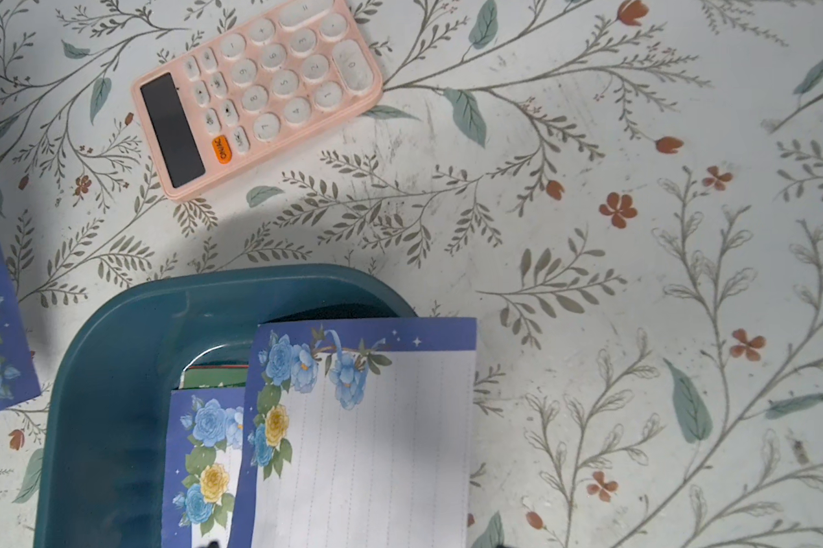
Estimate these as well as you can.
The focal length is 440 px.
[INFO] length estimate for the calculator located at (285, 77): 14.0 cm
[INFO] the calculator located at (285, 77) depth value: 25.5 cm
